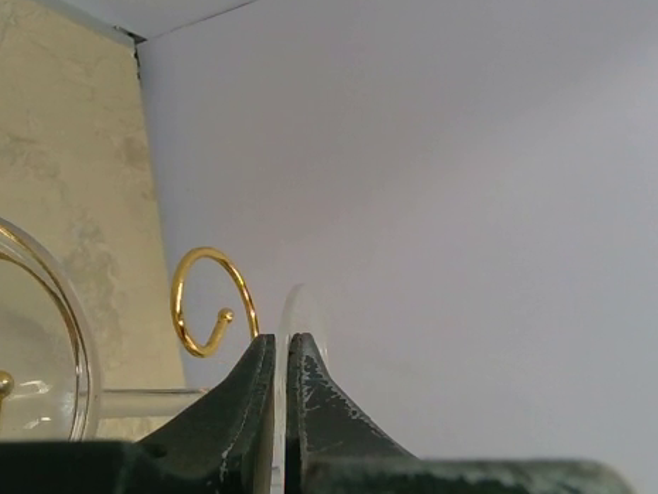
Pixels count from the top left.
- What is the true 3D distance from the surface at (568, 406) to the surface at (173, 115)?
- ~25.1 in
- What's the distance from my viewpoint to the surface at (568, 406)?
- ~25.3 in
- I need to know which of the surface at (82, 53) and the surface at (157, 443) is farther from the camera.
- The surface at (82, 53)
